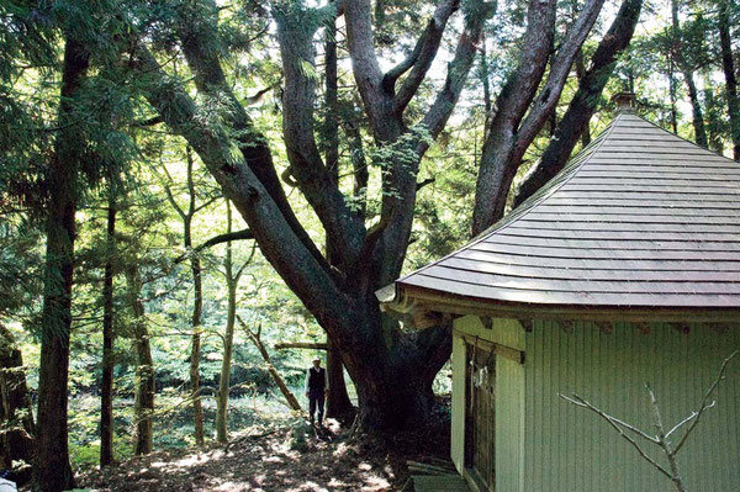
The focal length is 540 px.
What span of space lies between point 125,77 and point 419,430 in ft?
20.8

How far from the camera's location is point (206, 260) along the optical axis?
989 centimetres

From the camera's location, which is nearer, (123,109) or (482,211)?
(123,109)

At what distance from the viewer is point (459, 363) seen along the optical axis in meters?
6.93

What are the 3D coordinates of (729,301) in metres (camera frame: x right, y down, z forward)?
(2.67, 0.41, 4.04)

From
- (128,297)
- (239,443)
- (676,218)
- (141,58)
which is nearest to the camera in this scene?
(676,218)

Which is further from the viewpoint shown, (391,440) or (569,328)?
(391,440)

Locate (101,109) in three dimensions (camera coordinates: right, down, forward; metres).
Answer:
(-2.32, -1.18, 4.70)

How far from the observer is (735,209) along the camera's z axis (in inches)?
201

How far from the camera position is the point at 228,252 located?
11797 mm

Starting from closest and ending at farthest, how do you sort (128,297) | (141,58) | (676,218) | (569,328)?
1. (569,328)
2. (676,218)
3. (141,58)
4. (128,297)

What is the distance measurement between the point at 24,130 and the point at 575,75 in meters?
11.5

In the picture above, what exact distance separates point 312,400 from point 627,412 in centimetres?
634

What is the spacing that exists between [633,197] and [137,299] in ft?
24.1

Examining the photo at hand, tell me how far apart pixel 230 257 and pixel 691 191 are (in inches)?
354

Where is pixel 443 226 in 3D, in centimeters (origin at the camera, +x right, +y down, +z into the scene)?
(152, -41, 1129)

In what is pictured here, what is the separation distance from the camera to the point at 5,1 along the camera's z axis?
3.54 metres

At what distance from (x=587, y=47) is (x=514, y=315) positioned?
9999 mm

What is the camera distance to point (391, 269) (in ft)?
28.6

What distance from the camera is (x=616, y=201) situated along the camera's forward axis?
16.8ft

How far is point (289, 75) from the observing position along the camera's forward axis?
7.75 meters

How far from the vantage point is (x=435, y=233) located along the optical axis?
11.3 m

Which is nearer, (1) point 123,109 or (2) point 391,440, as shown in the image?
(1) point 123,109
